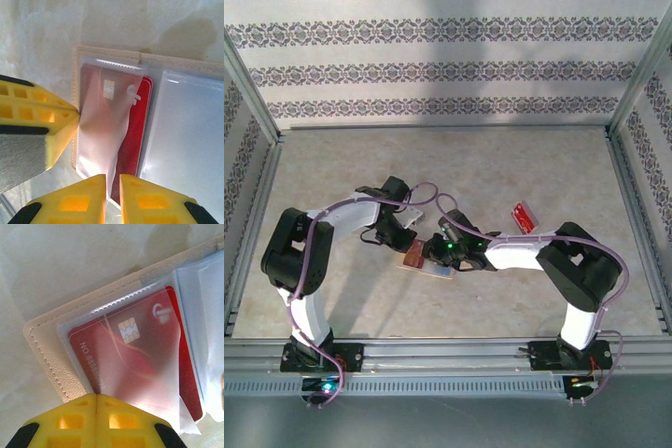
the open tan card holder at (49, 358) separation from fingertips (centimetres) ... 3.3
